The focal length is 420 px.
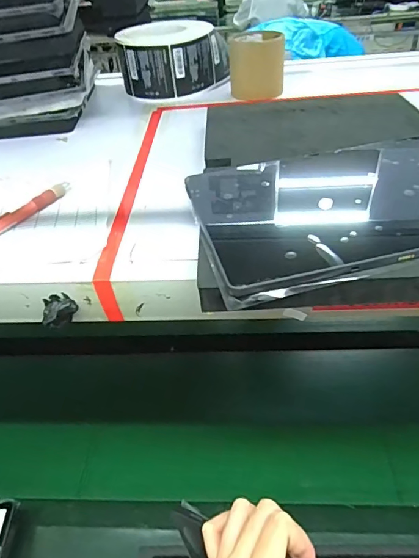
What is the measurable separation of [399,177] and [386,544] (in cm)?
49.4

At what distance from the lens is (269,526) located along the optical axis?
0.25m

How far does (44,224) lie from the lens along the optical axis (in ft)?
1.41

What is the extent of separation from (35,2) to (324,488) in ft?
2.63

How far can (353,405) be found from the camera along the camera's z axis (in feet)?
3.47

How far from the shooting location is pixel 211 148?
0.48 metres

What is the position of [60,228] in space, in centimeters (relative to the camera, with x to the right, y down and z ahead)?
(-15.0, -5.1, 42.2)

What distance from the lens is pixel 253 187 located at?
37.4 centimetres

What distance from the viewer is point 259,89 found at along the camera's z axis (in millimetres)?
702

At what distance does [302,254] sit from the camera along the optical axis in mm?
298

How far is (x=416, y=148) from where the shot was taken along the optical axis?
42.1cm

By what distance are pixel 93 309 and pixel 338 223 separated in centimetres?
22.1

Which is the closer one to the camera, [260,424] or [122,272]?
[122,272]

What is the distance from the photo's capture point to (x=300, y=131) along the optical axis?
49.7cm

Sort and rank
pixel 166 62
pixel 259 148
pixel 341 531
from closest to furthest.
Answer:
pixel 259 148 < pixel 341 531 < pixel 166 62

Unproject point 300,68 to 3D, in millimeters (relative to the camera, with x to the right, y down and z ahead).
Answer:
(190, -442, 880)

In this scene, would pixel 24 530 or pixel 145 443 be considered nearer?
pixel 24 530

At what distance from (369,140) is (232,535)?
396 millimetres

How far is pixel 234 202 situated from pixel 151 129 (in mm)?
326

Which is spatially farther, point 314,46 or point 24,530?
point 314,46

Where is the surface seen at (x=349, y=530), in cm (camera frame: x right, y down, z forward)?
(19.6, 35.2, 58.6)

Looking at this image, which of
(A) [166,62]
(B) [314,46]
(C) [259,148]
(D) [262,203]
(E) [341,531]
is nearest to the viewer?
(D) [262,203]

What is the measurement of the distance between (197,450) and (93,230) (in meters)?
0.47
